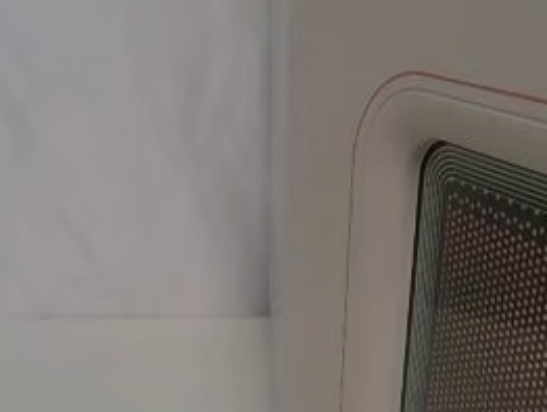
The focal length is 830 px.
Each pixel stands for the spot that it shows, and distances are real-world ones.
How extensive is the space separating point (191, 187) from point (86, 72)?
0.095 m

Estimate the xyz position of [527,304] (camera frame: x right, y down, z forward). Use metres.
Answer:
(0.058, 0.023, 0.186)

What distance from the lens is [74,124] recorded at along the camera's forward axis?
53.1 centimetres

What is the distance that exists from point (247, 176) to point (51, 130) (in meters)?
0.125

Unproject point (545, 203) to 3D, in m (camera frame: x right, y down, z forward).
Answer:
(0.059, 0.000, 0.176)

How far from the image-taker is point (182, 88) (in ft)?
1.728

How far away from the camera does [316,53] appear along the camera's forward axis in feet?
0.756

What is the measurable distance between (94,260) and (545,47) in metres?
0.439

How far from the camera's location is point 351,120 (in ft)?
0.725

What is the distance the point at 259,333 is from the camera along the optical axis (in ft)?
1.797

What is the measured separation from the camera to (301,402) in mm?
262

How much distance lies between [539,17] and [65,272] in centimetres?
45.0

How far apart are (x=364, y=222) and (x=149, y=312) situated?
1.227ft

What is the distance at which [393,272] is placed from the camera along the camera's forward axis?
0.740 ft

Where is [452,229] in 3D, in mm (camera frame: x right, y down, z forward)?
(45, 6, 206)

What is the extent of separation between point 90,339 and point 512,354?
389 mm

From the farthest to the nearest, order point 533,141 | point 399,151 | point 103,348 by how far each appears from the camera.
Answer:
1. point 103,348
2. point 399,151
3. point 533,141

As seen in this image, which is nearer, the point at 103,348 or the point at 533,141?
the point at 533,141

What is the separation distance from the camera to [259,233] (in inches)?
22.04

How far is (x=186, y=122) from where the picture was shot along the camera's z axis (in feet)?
1.751

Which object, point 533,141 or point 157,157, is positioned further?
point 157,157

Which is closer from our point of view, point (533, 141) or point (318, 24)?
point (533, 141)

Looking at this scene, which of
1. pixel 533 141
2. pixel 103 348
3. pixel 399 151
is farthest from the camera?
pixel 103 348
